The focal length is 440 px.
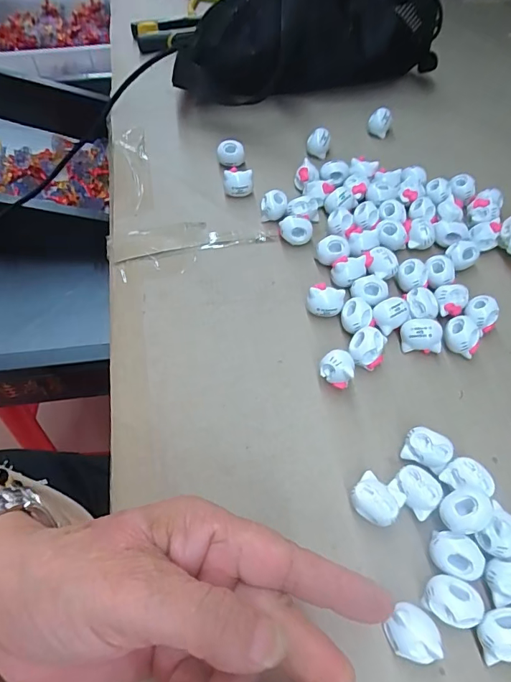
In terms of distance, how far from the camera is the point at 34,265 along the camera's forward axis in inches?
25.46

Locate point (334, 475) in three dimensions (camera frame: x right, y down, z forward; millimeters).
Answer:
(47, 80, 260)

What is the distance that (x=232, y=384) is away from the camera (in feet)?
0.945

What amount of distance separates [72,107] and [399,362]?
0.694 meters

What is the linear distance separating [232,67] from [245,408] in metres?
0.349

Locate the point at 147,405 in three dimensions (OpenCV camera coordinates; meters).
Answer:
(-0.069, 0.041, 0.281)

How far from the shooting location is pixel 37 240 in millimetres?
606

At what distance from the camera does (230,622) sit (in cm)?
15.0

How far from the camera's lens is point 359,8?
0.448 m

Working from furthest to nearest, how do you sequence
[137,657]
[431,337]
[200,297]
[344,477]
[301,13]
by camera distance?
[301,13]
[200,297]
[431,337]
[344,477]
[137,657]

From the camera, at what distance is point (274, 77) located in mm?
443

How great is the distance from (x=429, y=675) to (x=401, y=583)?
0.129 feet

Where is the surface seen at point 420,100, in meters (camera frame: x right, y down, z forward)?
(0.193, -0.281, 0.512)

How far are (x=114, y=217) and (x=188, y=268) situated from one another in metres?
0.094

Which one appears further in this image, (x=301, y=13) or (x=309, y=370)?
(x=301, y=13)

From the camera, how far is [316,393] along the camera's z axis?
0.285 m

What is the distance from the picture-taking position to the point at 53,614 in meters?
0.146

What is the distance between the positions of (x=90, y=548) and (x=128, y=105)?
1.472ft

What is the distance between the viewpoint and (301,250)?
1.153 ft

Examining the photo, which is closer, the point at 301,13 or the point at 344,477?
the point at 344,477

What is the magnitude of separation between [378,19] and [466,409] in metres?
0.419

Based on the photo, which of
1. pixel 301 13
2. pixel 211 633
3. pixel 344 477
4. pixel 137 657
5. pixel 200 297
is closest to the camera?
pixel 211 633

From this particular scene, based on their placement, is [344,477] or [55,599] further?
[344,477]
